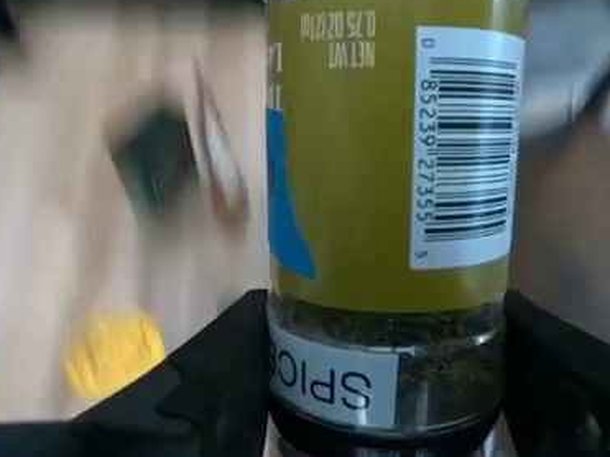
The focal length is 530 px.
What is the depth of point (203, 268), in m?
0.408
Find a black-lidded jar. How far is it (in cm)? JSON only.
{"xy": [392, 138], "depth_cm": 7.1}
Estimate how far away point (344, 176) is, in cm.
7.4
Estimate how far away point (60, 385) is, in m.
0.357
